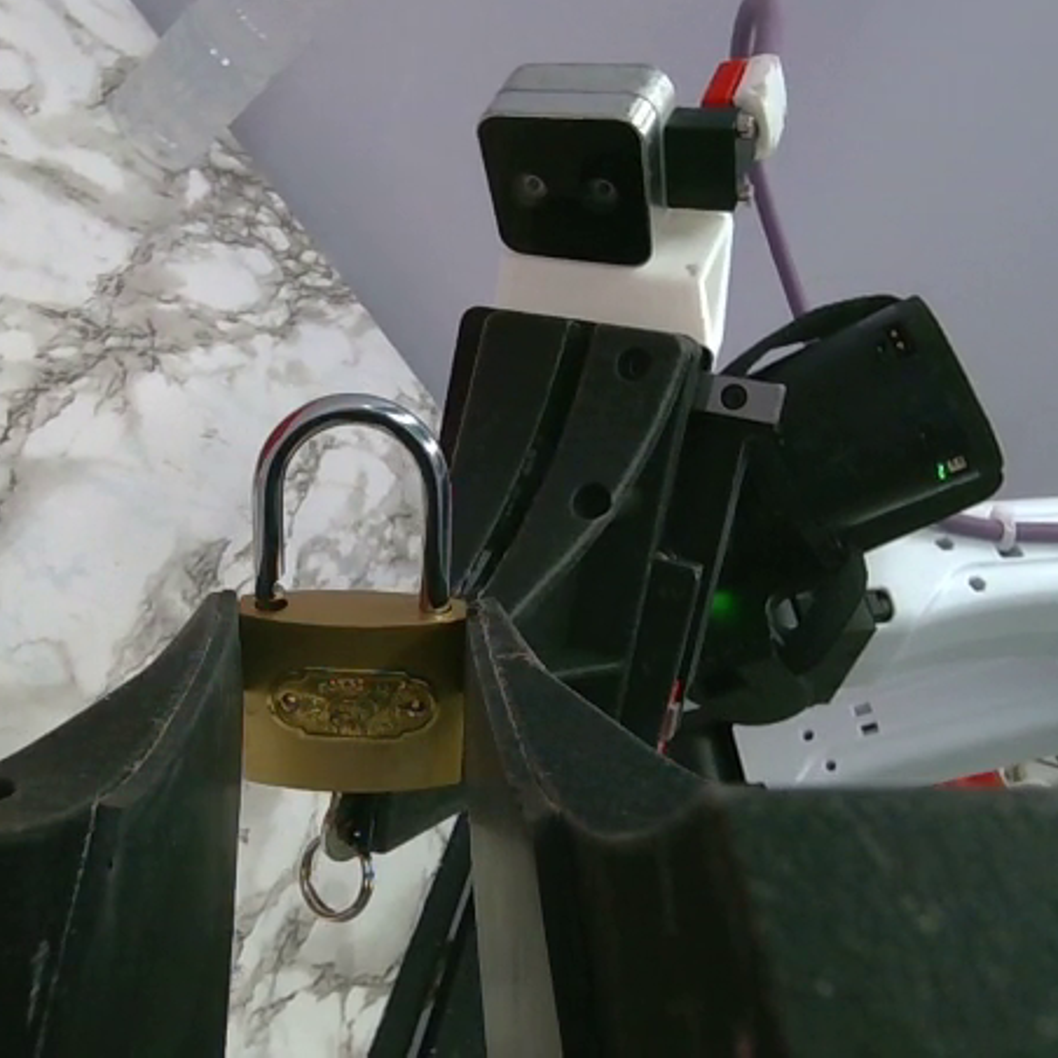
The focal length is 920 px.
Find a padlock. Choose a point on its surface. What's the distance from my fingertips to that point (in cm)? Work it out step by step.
Where the fingertips would meet: pixel (362, 623), depth ≈ 14.9 cm
Padlock: pixel (352, 670), depth ≈ 14.2 cm
Forward = object depth − fingertip depth = 14.2 − 14.9 = -0.7 cm
Right of the fingertips ≈ -0.1 cm
Down from the fingertips ≈ 0.6 cm
Distance = √(forward² + right² + down²) = √((-0.7)² + (-0.1)² + 0.6²) = 0.9 cm
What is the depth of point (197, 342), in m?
0.551
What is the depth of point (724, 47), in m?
0.605
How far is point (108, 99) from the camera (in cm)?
59.5
